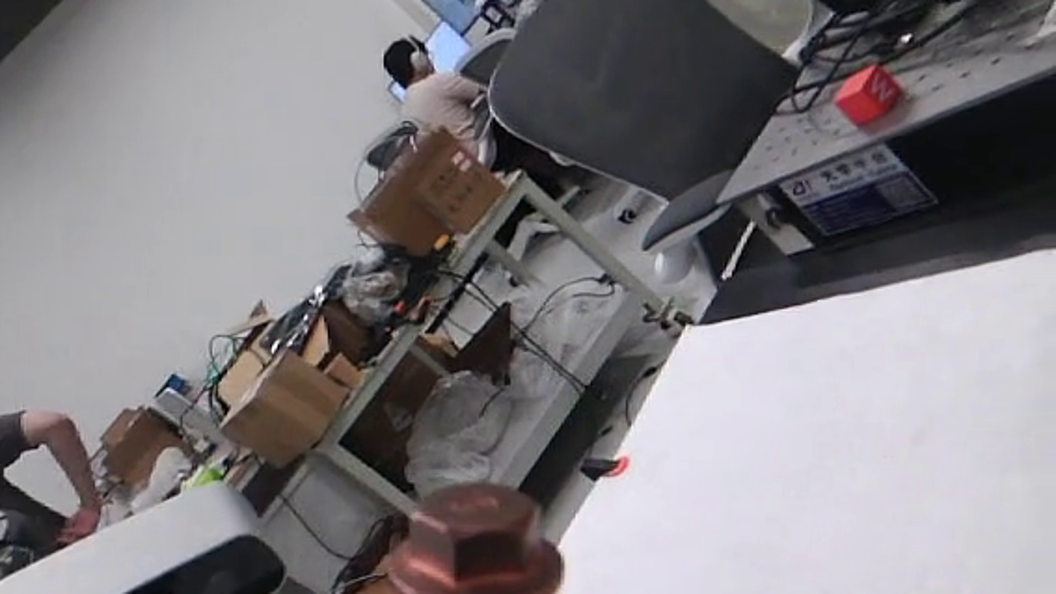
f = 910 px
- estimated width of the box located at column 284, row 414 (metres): 0.20
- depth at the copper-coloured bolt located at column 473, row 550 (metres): 0.10
